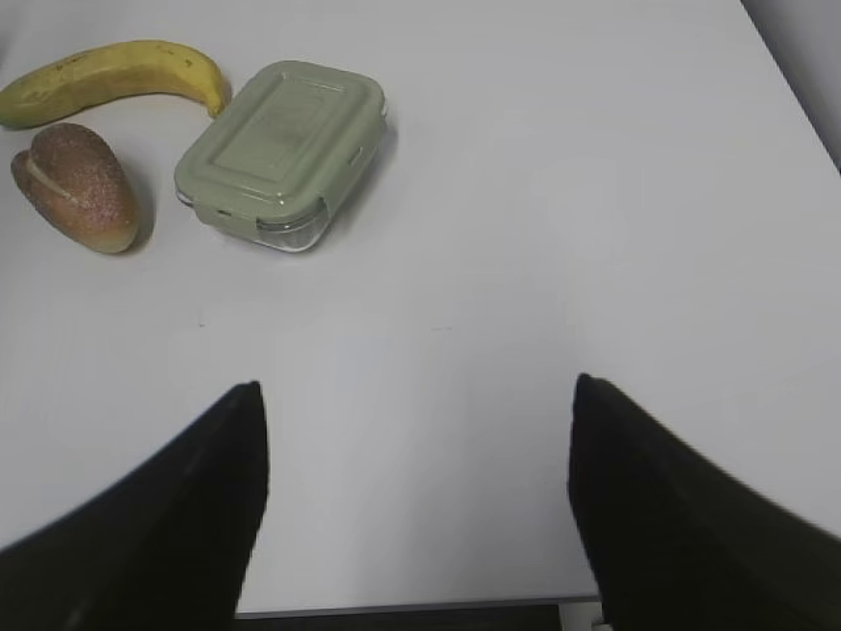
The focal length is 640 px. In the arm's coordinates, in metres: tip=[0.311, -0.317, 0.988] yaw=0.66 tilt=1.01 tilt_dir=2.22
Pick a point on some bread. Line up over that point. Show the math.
Bread: at (78, 188)
Going straight down, the gripper lands at: (400, 604)
Error right in the picture ≈ -0.202 m
Error up in the picture ≈ 0.235 m
Picture right, in the arm's axes = (cos(yaw), sin(yaw)) = (cos(0.66), sin(0.66)) = (0.790, 0.613)
Picture up, in the arm's axes = (-sin(yaw), cos(yaw)) = (-0.613, 0.790)
Move = error right × picture right + error up × picture up = -0.202 × (0.790, 0.613) + 0.235 × (-0.613, 0.790) = (-0.304, 0.062) m
New position = tip + move = (0.311, -0.317) + (-0.304, 0.062) = (0.007, -0.255) m
Length of the move = √((-0.304)² + 0.062²) = 0.310 m
Lined up before the move (within 0.02 m)? 0.310 ≥ 0.02, so no
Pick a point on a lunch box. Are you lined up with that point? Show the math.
Lunch box: at (283, 150)
Going straight down, the gripper lands at: (400, 604)
Error right in the picture ≈ -0.075 m
Error up in the picture ≈ 0.252 m
Picture right, in the arm's axes = (cos(yaw), sin(yaw)) = (cos(0.66), sin(0.66)) = (0.790, 0.613)
Picture up, in the arm's axes = (-sin(yaw), cos(yaw)) = (-0.613, 0.790)
Move = error right × picture right + error up × picture up = -0.075 × (0.790, 0.613) + 0.252 × (-0.613, 0.790) = (-0.214, 0.153) m
New position = tip + move = (0.311, -0.317) + (-0.214, 0.153) = (0.097, -0.164) m
Length of the move = √((-0.214)² + 0.153²) = 0.263 m
Lined up (within 0.02 m)? 0.263 ≥ 0.02, so no
